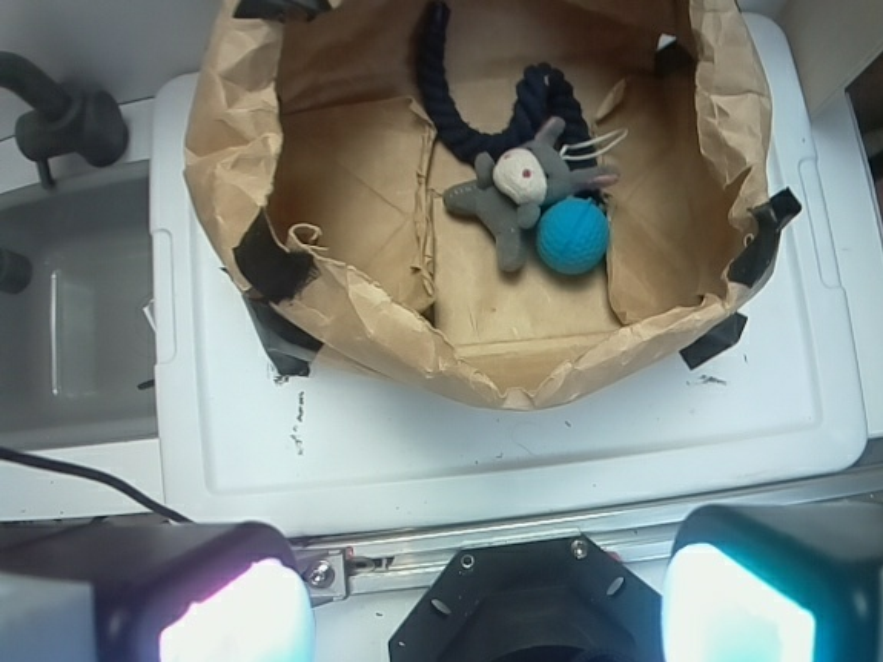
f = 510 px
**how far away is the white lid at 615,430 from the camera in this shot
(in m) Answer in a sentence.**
The white lid at 615,430 is at a depth of 0.288 m.

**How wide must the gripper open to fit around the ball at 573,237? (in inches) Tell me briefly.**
Measured across, the ball at 573,237 comes to 1.5 in.

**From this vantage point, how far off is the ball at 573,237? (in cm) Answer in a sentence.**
From the viewpoint of this photo, the ball at 573,237 is 26.4 cm away.

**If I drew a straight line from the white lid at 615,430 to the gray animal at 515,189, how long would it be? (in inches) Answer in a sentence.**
The gray animal at 515,189 lies at a distance from the white lid at 615,430 of about 5.6 in.

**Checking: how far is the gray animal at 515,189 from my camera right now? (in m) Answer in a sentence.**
The gray animal at 515,189 lies at roughly 0.257 m from the camera.

